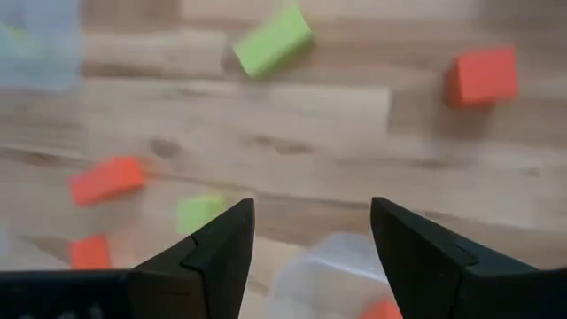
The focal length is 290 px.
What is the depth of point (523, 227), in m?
0.196
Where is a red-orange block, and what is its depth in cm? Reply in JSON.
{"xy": [483, 73], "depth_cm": 17.2}
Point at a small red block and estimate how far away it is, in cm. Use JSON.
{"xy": [89, 253], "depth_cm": 28.8}
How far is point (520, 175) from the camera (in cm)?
19.5
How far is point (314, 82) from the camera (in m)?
0.234
